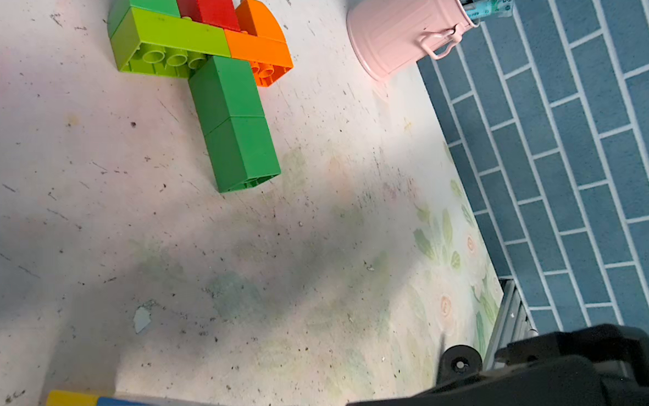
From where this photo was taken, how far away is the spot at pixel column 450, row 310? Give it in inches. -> 19.0 in
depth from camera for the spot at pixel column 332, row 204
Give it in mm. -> 345 mm
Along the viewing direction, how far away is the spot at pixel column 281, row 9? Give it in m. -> 0.356 m
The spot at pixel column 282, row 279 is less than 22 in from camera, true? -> yep
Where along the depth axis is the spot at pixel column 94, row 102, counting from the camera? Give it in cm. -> 19.9 cm
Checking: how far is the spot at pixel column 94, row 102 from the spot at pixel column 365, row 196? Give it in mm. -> 262 mm
